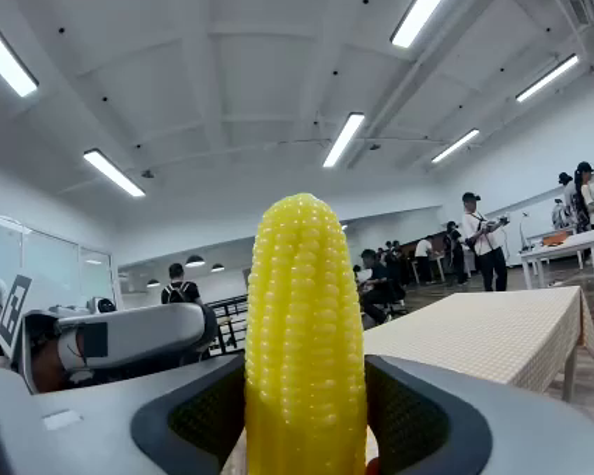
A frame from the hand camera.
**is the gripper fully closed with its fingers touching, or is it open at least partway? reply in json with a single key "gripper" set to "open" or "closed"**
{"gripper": "open"}

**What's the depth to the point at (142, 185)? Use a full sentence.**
From the lens, the point at (142, 185) is about 352 centimeters away.

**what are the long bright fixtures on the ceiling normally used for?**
they're used to light up the room.

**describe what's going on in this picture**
a yellow ear of corn stands upright between the gripper's dark fingers in a big white room with tables and several people in the background.

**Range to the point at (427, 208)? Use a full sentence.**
The camera is separated from the point at (427, 208) by 520 centimeters.

